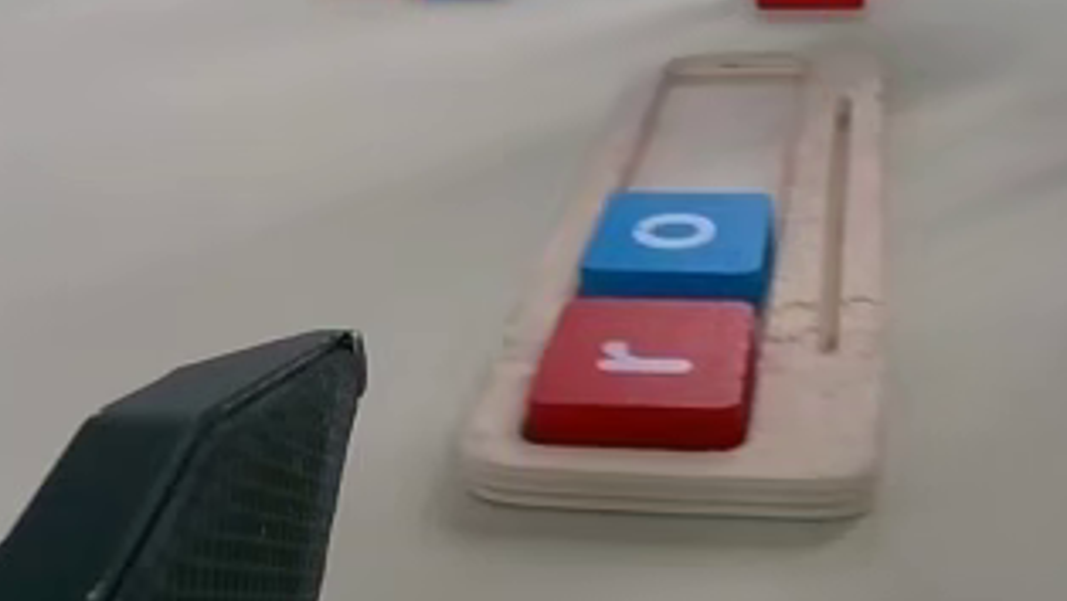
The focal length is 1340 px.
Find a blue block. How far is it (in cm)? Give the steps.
Position in the image: (664, 246)
Endpoints: (590, 244), (773, 250)
Apparent size = √((773 − 590)² + (250 − 244)²) = 183 px
Real size ≈ 3.0 cm
Depth = focal length × real size ÷ apparent size = 1340 × 3.0 ÷ 183 = 22.0 cm
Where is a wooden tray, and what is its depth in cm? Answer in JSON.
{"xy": [800, 123], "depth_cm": 27.5}
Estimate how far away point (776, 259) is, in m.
0.22
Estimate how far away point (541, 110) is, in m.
0.30
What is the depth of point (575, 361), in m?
0.19
